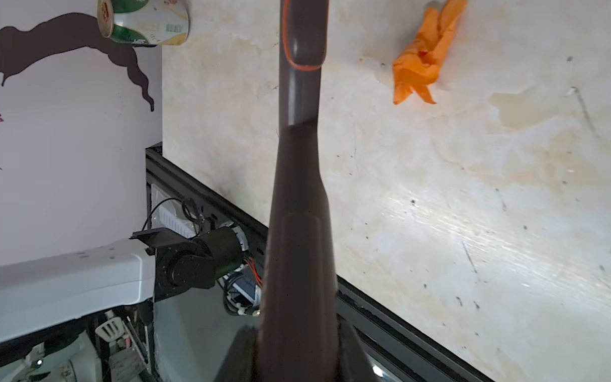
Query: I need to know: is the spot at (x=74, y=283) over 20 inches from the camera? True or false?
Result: False.
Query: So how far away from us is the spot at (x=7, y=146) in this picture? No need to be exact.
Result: 51 centimetres.
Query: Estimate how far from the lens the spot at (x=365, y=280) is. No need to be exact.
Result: 39 centimetres.
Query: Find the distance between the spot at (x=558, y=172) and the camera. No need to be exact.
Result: 25 centimetres.
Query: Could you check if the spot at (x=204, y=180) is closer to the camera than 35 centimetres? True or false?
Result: False.
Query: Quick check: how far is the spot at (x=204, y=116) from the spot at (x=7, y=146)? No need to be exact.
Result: 31 centimetres.
